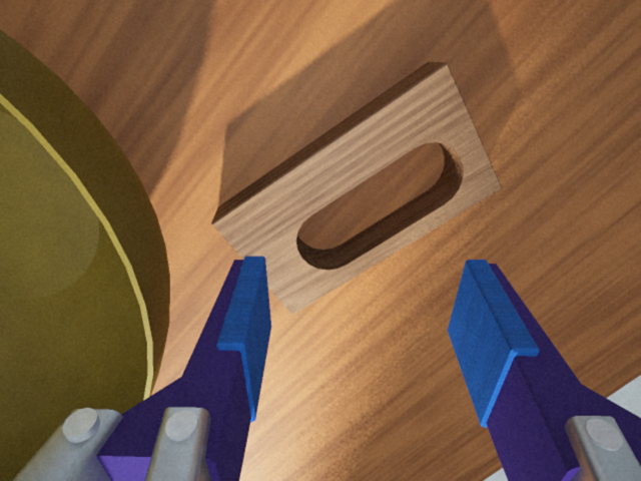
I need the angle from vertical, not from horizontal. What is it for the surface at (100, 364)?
35°
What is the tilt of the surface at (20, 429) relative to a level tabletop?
67°
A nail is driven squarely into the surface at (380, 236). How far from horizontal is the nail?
1°
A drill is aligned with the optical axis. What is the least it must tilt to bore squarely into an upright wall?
63°
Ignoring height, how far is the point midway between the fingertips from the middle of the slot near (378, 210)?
1.7 centimeters
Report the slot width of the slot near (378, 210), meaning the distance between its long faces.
2.7 centimeters
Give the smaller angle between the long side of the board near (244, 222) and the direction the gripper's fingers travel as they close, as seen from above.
34°
